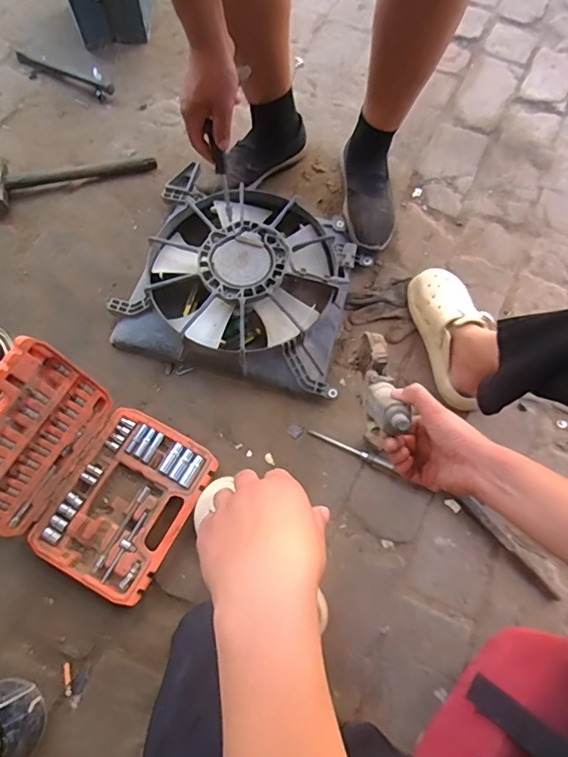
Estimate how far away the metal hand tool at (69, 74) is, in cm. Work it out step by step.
Edges: (16, 56), (114, 90)
True size across the line of sight ≈ 23.3 cm
Size in the image = √((114 − 16)² + (90 − 56)²) = 104 px
Focal length ≈ 490 px
Distance = focal length × true size ÷ size in the image = 490 × 23.3 ÷ 104 = 109.8 cm
